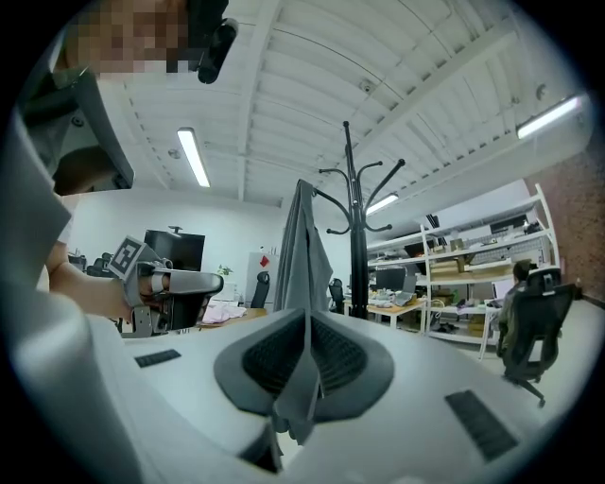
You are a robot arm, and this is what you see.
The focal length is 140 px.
[request] State how much farther from the camera point (x=226, y=185) is than point (x=344, y=143). Tell me briefly.
[reply] Just about 1.03 m.
[request] What's the z-distance of point (x=190, y=202) from the camera? Answer in a sentence.
[reply] I'd say 2.50 m.
[request] What's the z-distance of point (x=216, y=244) from the camera? Tell me briefly.
[reply] Somewhere near 2.58 m.
[request] What is the depth value of point (x=265, y=268)? Answer in a sentence.
[reply] The camera is 2.34 m from point (x=265, y=268).
[request] Estimate the camera's range to point (x=248, y=300). Tell me briefly.
[reply] Maybe 2.09 m.
[request] How far back from the lens is point (x=425, y=281)? Answer in a sentence.
[reply] That's 1.82 m.
